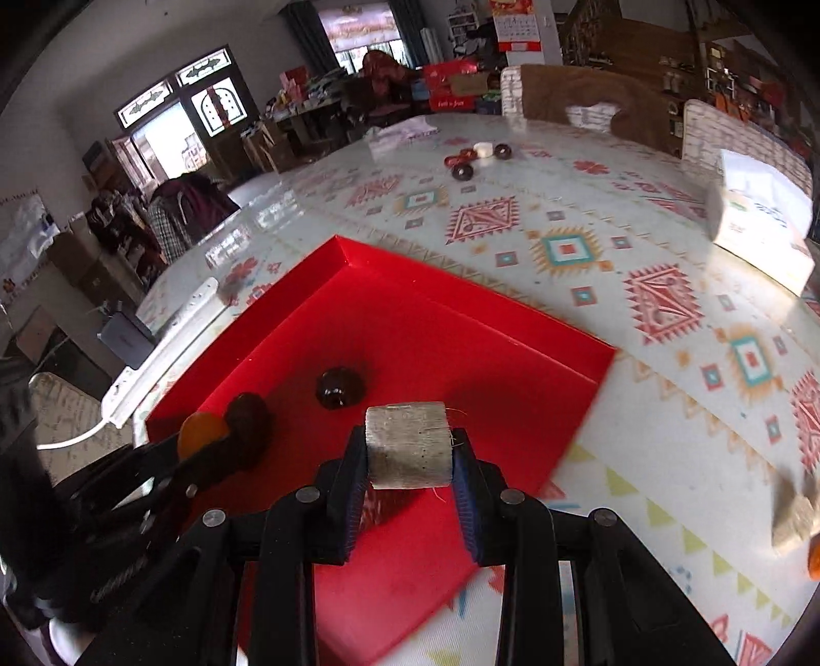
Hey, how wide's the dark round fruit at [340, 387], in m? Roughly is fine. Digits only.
0.03

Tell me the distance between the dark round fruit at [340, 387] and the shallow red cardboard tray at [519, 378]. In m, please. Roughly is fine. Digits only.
0.10

